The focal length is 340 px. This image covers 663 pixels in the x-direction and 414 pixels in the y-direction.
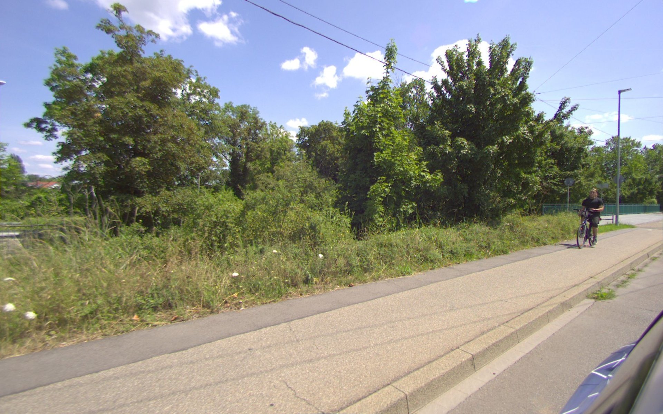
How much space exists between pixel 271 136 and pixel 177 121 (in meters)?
25.0

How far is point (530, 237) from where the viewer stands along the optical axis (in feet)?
33.1

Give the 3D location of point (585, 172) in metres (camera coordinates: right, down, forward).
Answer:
(23.79, -2.70, 31.58)

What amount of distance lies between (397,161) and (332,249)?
3.05 meters

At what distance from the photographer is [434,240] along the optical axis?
23.8ft

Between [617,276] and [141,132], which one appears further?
[141,132]

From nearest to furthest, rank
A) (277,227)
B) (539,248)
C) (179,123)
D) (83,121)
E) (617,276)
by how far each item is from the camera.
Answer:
(277,227) < (617,276) < (539,248) < (83,121) < (179,123)

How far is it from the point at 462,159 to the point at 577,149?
24139mm

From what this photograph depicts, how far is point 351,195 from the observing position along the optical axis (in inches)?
352

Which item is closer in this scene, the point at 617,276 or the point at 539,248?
the point at 617,276

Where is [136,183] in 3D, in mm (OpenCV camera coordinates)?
(-7476, -762, 13442)

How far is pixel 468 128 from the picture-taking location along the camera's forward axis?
10.7 metres

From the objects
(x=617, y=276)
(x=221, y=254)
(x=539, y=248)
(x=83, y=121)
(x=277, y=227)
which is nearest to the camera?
(x=221, y=254)

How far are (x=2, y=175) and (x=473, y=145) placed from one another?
1030 inches

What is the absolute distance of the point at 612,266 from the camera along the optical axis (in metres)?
7.63

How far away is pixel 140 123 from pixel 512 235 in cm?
1366

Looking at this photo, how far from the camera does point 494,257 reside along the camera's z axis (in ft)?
26.3

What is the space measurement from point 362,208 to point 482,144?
4929 mm

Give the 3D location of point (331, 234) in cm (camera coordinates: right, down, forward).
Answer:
(7, 49, 552)

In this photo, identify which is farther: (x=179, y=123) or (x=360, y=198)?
(x=179, y=123)

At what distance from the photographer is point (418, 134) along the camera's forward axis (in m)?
11.3

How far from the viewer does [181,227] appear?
19.9 feet

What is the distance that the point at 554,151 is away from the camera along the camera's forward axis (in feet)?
95.9
